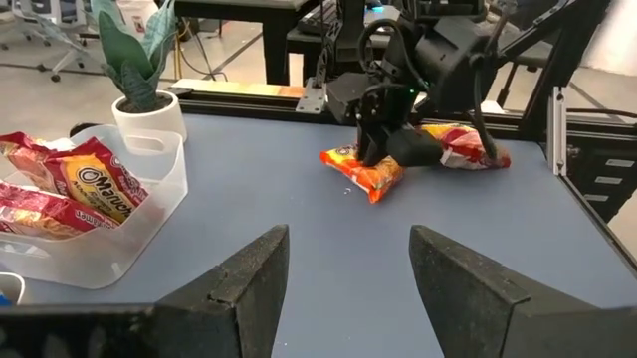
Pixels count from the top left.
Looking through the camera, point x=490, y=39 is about 27.5 centimetres away.
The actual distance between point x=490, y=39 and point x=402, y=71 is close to 9.8 centimetres.
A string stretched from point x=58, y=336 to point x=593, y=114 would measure 86.7 centimetres.
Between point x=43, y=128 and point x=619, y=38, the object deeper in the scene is point x=619, y=38.
